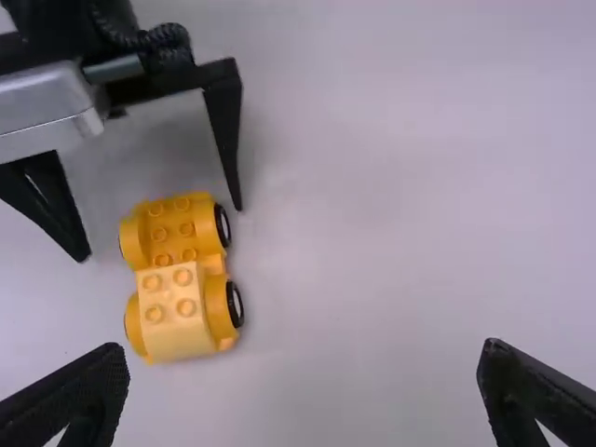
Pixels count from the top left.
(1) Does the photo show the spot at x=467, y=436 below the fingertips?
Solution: Yes.
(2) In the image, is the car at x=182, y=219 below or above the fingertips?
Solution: Above.
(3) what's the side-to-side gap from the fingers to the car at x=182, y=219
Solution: Left 2.6 in.
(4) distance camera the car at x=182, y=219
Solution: Approx. 8.1 in.
